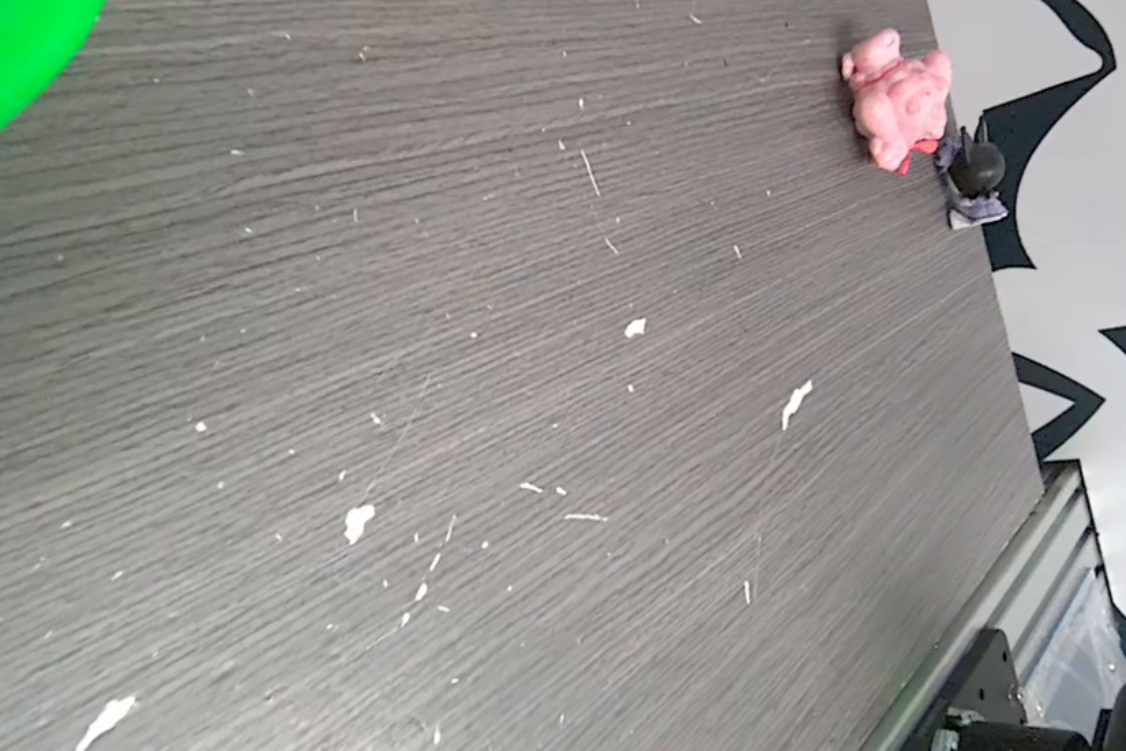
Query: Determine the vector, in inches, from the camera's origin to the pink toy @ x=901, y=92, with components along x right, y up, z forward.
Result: (6.7, 5.5, 18.9)
